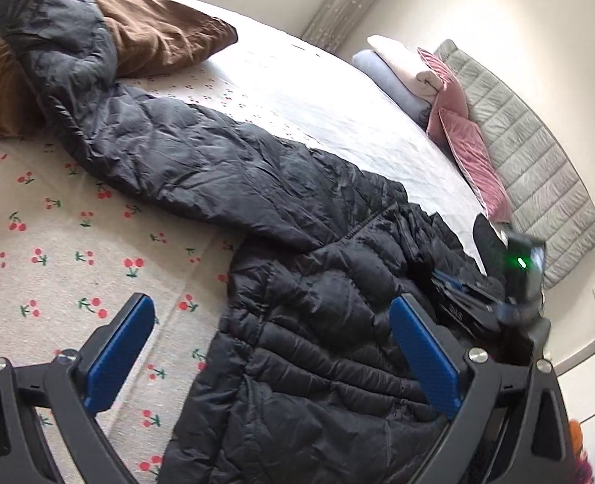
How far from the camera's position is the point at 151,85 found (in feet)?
1.00

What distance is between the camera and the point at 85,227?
0.526 ft

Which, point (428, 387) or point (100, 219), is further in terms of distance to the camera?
point (100, 219)

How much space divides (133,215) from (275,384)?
0.521 ft

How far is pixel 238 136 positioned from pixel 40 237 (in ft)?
0.76

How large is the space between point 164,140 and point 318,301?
0.616 feet

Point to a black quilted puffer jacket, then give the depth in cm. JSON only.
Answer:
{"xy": [305, 351], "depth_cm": 18.8}

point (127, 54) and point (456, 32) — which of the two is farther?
point (456, 32)

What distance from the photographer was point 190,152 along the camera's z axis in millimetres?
225

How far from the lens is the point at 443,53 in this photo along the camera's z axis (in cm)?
146.2

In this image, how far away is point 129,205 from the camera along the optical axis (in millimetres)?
191

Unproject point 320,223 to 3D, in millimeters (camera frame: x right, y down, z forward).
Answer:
(22, -18, 275)

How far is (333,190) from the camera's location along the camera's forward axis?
1.107 ft

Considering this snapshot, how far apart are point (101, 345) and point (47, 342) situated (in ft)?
0.32

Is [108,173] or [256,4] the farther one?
[256,4]

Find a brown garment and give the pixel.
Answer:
(154, 30)

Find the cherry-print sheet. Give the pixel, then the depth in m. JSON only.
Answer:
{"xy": [53, 259], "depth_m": 0.135}

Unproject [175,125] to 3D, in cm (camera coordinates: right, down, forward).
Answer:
(-11.8, -11.4, 24.1)

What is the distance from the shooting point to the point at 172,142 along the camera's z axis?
0.22 m

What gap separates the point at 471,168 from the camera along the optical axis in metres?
1.19
